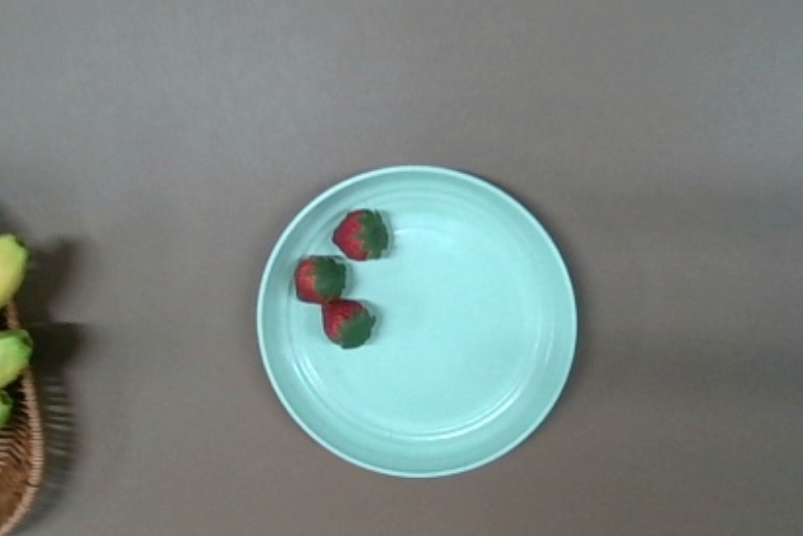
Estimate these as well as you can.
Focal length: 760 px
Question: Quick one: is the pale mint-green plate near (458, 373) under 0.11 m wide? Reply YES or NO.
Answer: NO.

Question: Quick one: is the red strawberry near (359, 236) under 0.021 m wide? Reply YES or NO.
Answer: NO.

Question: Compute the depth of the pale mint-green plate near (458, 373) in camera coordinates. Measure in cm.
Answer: 49.3

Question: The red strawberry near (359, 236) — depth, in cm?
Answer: 45.2

